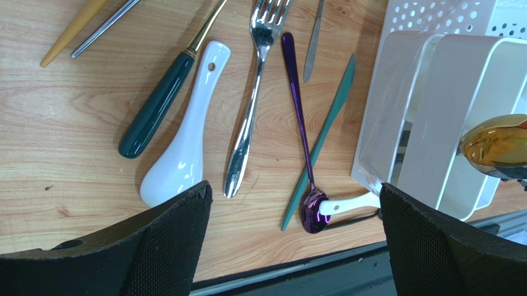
Q: How far is the fingertip position from the white ceramic spoon at pixel (174, 174)? Roughly is fine.
A: 0.12 m
Q: Does reaching the silver fork mean moving the hand left or right?
A: Left
Q: By how much should the gripper move forward to bring its tips level with the purple spoon at pixel (316, 221)? Roughly is fine.
A: 0.07 m
Q: right of the claw: the purple spoon at pixel (316, 221)?
A: Yes
